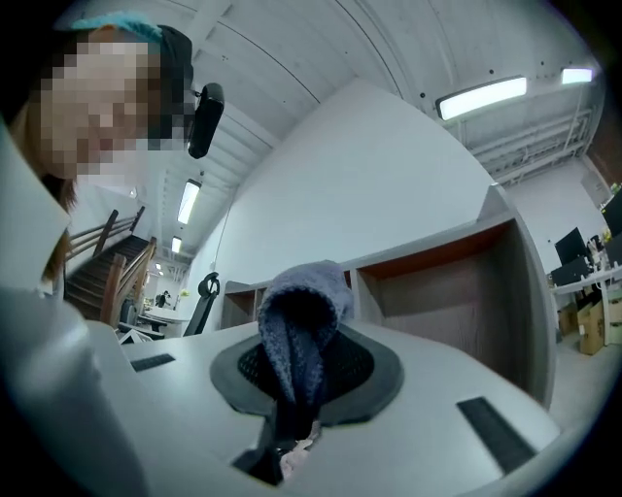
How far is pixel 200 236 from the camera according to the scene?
9.763 feet

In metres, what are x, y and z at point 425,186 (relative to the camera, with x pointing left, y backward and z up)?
(-0.284, -0.299, 0.145)

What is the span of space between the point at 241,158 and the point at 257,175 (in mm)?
438

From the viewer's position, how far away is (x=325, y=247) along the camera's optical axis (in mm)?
462

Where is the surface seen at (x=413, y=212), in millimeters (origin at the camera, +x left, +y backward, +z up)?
(-245, -307, 78)

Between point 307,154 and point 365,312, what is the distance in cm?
85.5

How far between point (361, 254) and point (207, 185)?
238.8 cm

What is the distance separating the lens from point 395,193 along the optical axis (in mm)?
354

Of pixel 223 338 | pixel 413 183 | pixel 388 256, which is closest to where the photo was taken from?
pixel 223 338

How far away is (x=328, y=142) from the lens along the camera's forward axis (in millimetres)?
680

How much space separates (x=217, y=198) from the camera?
2.071m

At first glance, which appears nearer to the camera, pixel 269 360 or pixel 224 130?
pixel 269 360

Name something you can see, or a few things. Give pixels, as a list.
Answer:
- cloth (301, 312)

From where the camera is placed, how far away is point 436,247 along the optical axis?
156 millimetres

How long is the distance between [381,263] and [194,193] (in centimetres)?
219.8

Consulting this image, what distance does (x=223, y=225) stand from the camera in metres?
1.679

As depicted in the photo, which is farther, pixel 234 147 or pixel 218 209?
pixel 218 209

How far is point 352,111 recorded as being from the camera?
0.642m
